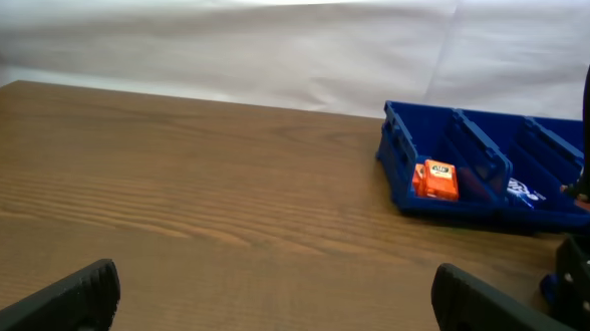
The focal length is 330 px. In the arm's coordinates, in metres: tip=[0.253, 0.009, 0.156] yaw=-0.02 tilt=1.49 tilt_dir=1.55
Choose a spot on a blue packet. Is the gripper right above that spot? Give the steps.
Blue packet: at (524, 198)
Going straight down, the gripper lands: below the picture
Offset right in the picture: about 0.302 m
Offset up in the picture: about 0.264 m
Picture right, in the arm's axes = (cos(yaw), sin(yaw)) = (cos(-0.02), sin(-0.02)) = (1.000, -0.020)
Picture up, in the arm's axes = (-sin(yaw), cos(yaw)) = (0.020, 1.000)
Move = offset right * picture right + offset up * picture up = 0.302 * (1.000, -0.020) + 0.264 * (0.020, 1.000) = (0.307, 0.258) m
Goal = tip + move = (0.253, 0.009) + (0.307, 0.258) = (0.560, 0.267) m
Length of the move = sqrt(0.307^2 + 0.258^2) = 0.401 m
Lined up (within 0.02 m)? 0.401 >= 0.02, so no
